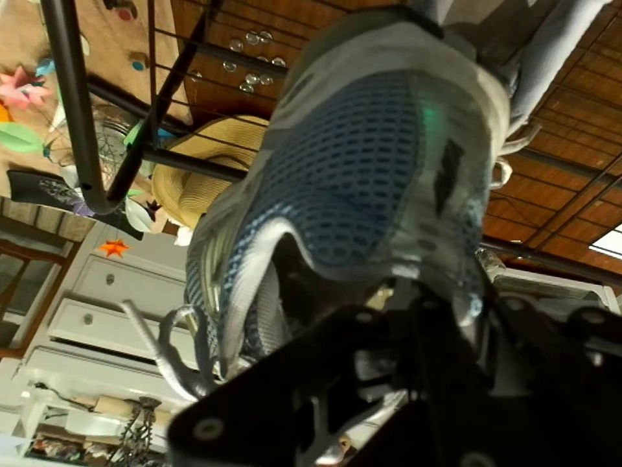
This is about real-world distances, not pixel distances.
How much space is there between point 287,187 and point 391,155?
0.034m

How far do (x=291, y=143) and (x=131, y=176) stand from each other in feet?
0.990

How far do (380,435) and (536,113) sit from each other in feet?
2.489

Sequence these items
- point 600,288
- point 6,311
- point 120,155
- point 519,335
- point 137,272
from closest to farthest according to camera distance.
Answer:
1. point 519,335
2. point 120,155
3. point 600,288
4. point 6,311
5. point 137,272

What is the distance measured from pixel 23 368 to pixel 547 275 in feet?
5.615

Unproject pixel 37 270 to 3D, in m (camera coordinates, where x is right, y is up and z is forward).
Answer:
(-0.979, -0.132, 1.815)

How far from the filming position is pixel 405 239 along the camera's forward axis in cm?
12.6

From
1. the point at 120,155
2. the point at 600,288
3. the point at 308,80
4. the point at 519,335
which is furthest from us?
the point at 600,288

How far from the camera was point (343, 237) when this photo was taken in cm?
13.0

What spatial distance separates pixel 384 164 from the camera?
135mm

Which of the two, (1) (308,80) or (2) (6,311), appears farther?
(2) (6,311)

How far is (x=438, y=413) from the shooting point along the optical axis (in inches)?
3.05

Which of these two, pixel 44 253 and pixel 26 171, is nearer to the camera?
pixel 26 171

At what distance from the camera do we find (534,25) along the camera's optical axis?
24.7 cm

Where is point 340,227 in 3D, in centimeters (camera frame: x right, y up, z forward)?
(0.8, 0.2, 13.2)

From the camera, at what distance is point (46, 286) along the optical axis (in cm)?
182.1

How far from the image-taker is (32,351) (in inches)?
68.62

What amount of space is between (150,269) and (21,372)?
1.841ft

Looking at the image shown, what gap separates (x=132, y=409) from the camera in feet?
6.131

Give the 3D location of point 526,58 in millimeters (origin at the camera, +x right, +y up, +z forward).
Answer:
(111, 90, 237)

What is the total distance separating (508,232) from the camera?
958mm

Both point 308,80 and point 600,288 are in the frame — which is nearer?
point 308,80

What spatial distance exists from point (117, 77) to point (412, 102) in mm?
736
